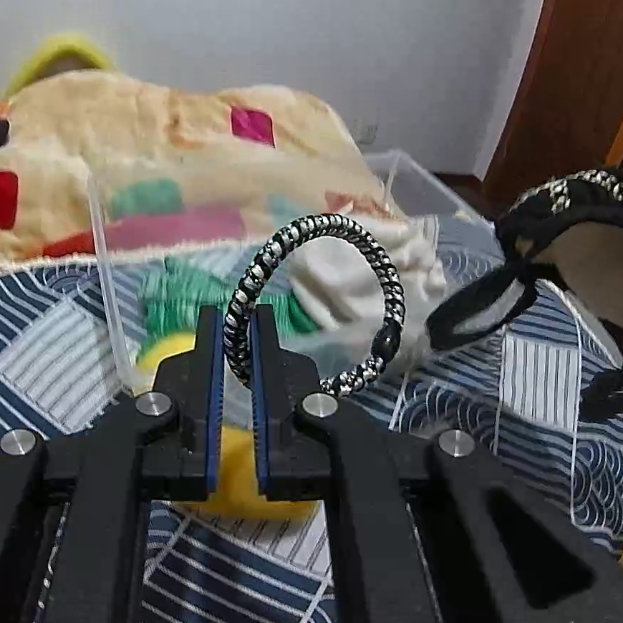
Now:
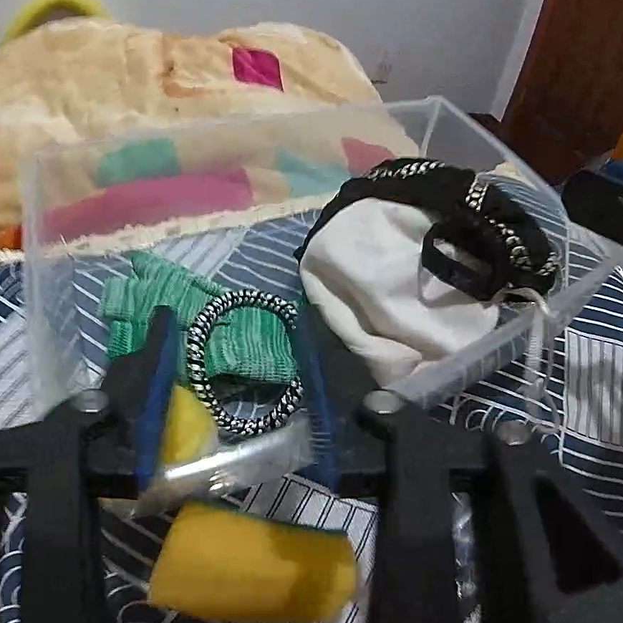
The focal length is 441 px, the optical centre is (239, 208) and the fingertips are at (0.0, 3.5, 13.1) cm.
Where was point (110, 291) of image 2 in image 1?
[148, 281]
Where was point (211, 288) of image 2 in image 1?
[225, 282]
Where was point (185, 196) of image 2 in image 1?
[189, 229]
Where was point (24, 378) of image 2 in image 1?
[74, 345]
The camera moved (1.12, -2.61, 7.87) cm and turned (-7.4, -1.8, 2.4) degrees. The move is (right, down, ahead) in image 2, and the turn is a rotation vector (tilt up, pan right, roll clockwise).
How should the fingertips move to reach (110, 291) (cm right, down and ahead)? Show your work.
Match in image 1: (148, 281)
Lens distortion: small
With the camera's turn undone = (148, 281) rotated by (7.4, 1.8, -2.4) degrees = (165, 227)
Shift in y = 227 - 291 = -64 px
Pixels from centre = 227 - 208 = 19 px
Depth = (focal length * move down - pixels from centre * move ahead) / shift = (441 * (-2.61) - 19 * 7.87) / (-64) = (-1151.01 - 149.53) / (-64) = -1300.54 / (-64) = 20.3 cm
Right of the camera: about -6.2 cm
Down from the camera: about 4.0 cm
Offset = (right, down, depth) - fingertips = (-6.2, 4.0, 20.3) - (0.0, 3.5, 13.1) = (-6.2, 0.5, 7.2) cm
Between the fingers? no
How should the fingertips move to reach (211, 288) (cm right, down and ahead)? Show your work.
Match in image 1: (225, 282)
Lens distortion: small
With the camera's turn undone = (225, 282) rotated by (7.4, 1.8, -2.4) degrees = (241, 225)
Shift in y = 225 - 288 = -63 px
Pixels from centre = 225 - 208 = 17 px
Depth = (focal length * move down - pixels from centre * move ahead) / shift = (441 * (-2.61) - 17 * 7.87) / (-63) = (-1151.01 - 133.79) / (-63) = -1284.8 / (-63) = 20.4 cm
Right of the camera = (x - centre x) * depth / focal length = (211 - 239) * 20.4 / 441 = -1.3 cm
Down from the camera = (y - centre y) * depth / focal length = (288 - 208) * 20.4 / 441 = 3.7 cm
Offset = (right, down, depth) - fingertips = (-1.3, 3.7, 20.4) - (0.0, 3.5, 13.1) = (-1.3, 0.2, 7.3) cm
Between the fingers? no
